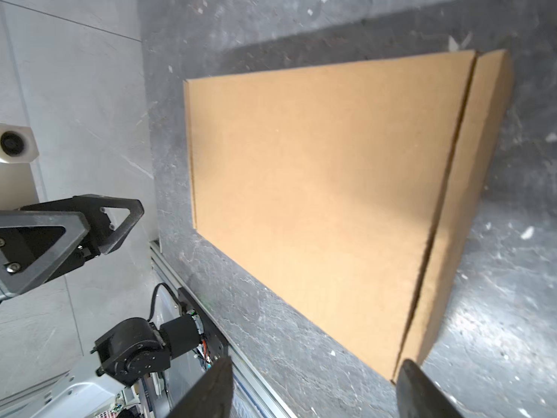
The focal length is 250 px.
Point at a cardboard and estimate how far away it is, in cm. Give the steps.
Location: (339, 157)
Edges: (346, 63), (367, 364)
Apparent size = sqrt((367 - 346)**2 + (364 - 63)**2) = 302 px
Real size ~ 16.7 cm
Distance = focal length * real size / apparent size = 250 * 16.7 / 302 = 13.8 cm
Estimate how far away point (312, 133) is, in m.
0.16
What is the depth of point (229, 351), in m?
0.43
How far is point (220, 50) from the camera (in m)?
0.30
